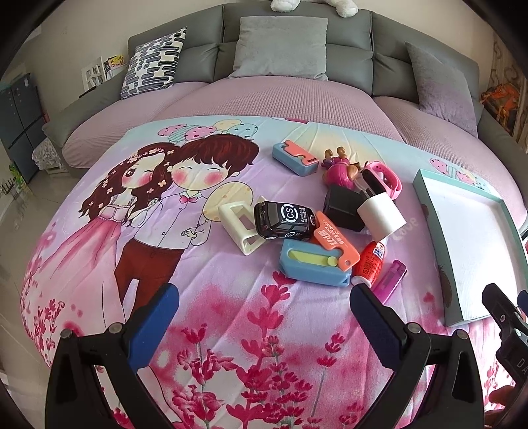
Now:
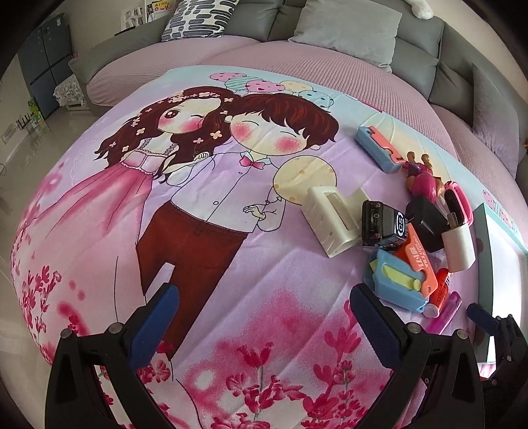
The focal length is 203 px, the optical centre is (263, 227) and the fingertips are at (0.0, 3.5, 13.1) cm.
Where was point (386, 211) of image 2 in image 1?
[270, 206]
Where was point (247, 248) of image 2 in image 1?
[184, 260]
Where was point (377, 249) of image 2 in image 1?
[284, 239]
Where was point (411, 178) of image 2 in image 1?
[325, 172]
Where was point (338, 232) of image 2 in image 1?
[238, 233]
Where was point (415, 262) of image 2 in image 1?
[326, 242]
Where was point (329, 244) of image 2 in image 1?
[241, 244]
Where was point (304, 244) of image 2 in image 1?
[225, 249]
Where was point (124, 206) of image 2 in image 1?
[103, 247]
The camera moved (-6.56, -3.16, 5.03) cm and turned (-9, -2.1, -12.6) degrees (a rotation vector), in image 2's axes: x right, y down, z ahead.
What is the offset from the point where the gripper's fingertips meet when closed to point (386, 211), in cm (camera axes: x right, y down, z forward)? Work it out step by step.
Match in image 1: (270, 206)
Lens distortion: too large to triangulate
Depth ~ 12.1 cm
Right of the camera ~ 8.5 cm
Down from the camera ~ -1.1 cm
Offset = (right, down, depth) - fingertips = (8.5, -1.1, 12.1) - (0.0, 3.5, 13.1) = (8.5, -4.6, -1.0) cm
Would closing now pinch that exact spot? no
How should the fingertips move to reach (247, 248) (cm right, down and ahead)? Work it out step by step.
Match in image 1: (184, 260)
Lens distortion: too large to triangulate
Depth ~ 15.5 cm
Right of the camera = (x - centre x) * depth / focal length = (247 - 263) * 15.5 / 203 = -1.2 cm
Down from the camera = (y - centre y) * depth / focal length = (248 - 227) * 15.5 / 203 = 1.6 cm
Offset = (right, down, depth) - fingertips = (-1.2, 1.6, 15.5) - (0.0, 3.5, 13.1) = (-1.2, -1.9, 2.4) cm
Would closing now pinch that exact spot? no
